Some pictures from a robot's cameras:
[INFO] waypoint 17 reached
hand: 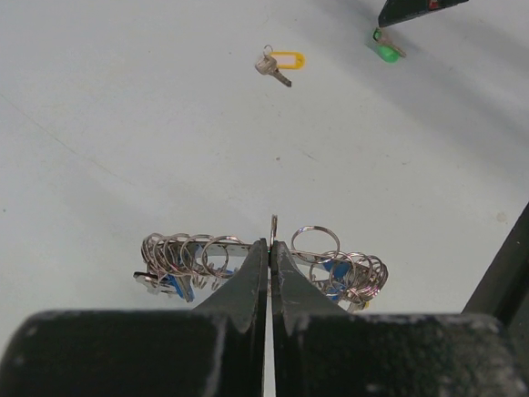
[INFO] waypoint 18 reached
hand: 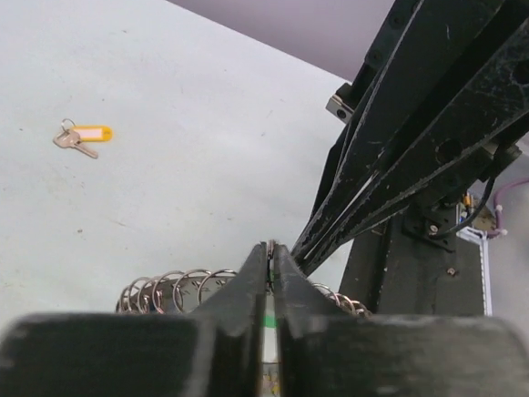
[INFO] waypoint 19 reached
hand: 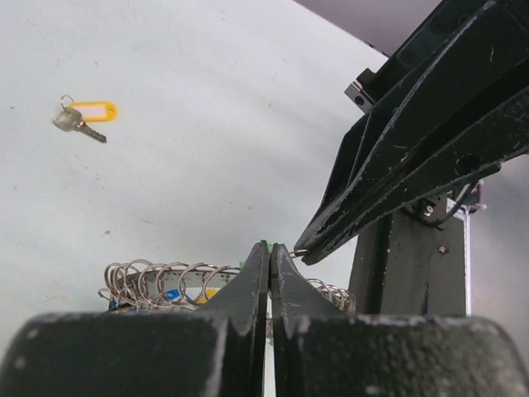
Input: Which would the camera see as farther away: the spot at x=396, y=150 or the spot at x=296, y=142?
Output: the spot at x=296, y=142
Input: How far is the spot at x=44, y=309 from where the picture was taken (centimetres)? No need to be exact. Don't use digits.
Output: twenty-eight centimetres
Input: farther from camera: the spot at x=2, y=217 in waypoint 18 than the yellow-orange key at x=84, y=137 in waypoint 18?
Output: no
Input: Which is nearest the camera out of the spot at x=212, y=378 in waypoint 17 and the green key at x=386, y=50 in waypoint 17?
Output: the spot at x=212, y=378 in waypoint 17
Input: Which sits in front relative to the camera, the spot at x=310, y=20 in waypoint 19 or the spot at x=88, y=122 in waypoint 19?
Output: the spot at x=88, y=122 in waypoint 19
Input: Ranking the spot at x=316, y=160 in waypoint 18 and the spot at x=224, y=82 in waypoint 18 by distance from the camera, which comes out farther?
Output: the spot at x=224, y=82 in waypoint 18
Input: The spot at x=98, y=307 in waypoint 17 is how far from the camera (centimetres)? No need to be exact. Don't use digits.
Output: thirty-four centimetres
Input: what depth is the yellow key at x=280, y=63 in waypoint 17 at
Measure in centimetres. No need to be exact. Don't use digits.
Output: forty-five centimetres
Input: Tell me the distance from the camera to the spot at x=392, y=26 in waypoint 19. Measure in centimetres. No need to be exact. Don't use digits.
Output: sixty-eight centimetres
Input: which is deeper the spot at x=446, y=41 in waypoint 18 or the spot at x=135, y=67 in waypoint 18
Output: the spot at x=135, y=67 in waypoint 18
